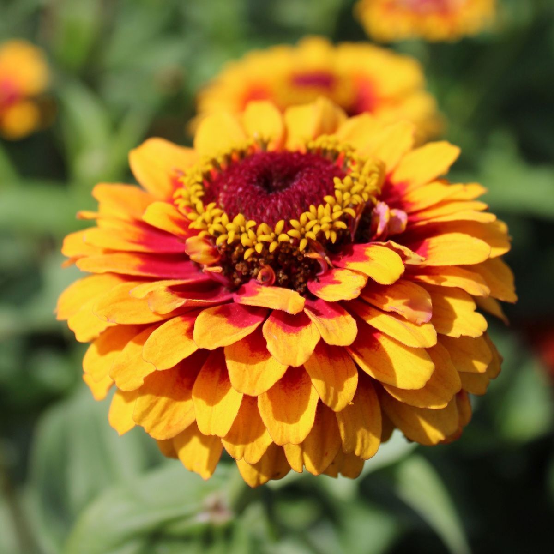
> Tell me how long the ring of yellow stamens at column 297, row 229 is, end to end.
A: 1.1 in
B: 1.7 in
A
> So how far is the yellow and orange zinnia bloom at column 287, row 291 from the ring of yellow stamens at column 297, row 229? (Unit: inches)
0.5 in.
> Let me know whether the yellow and orange zinnia bloom at column 287, row 291 exceeds 1.9 in in width.
A: No
B: Yes
B
